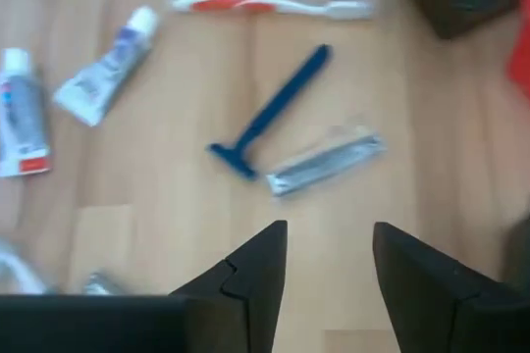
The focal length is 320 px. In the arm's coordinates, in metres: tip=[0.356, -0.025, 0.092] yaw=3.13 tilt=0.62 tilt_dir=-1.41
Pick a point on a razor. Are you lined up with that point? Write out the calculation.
Razor: pixel (275, 108)
Going straight down, the gripper lands at: (342, 246)
Error right in the image: about -0.043 m
Error up in the image: about 0.092 m
Image right, in the arm's axes = (cos(yaw), sin(yaw)) = (cos(3.13), sin(3.13)) = (-1.000, 0.012)
Image up, in the arm's axes = (-sin(yaw), cos(yaw)) = (-0.012, -1.000)
Move = error right * image right + error up * image up = -0.043 * (-1.000, 0.012) + 0.092 * (-0.012, -1.000) = (0.042, -0.093) m
Goal = tip + move = (0.356, -0.025) + (0.042, -0.093) = (0.398, -0.118) m
Length of the move = sqrt(0.042^2 + (-0.093)^2) = 0.102 m
Lined up (within 0.02 m)? 0.102 >= 0.02, so no
